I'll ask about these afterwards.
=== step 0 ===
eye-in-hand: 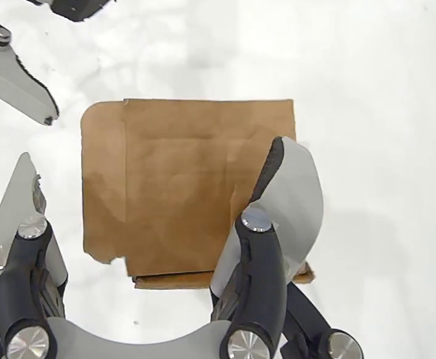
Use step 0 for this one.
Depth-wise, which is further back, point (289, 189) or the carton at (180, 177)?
the carton at (180, 177)
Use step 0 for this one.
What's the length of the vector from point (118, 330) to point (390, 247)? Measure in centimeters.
20.4 cm
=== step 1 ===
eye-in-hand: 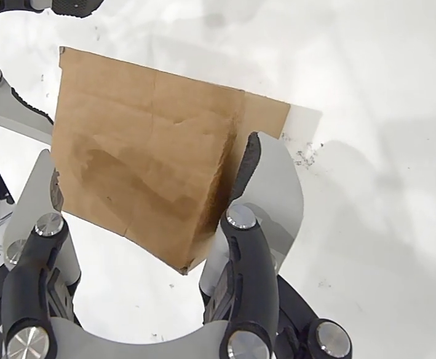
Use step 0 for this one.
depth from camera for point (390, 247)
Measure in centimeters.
20.5 cm
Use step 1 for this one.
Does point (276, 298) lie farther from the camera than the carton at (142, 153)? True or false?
false
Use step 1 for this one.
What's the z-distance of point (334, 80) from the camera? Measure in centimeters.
16.6 cm
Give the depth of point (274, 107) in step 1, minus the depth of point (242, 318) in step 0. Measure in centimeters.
9.2 cm
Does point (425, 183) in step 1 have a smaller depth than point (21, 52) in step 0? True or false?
true
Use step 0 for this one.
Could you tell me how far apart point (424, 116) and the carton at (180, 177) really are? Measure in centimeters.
17.0 cm
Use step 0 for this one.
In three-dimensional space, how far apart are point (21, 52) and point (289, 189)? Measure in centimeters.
32.5 cm
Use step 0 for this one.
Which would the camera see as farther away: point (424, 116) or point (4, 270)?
point (424, 116)
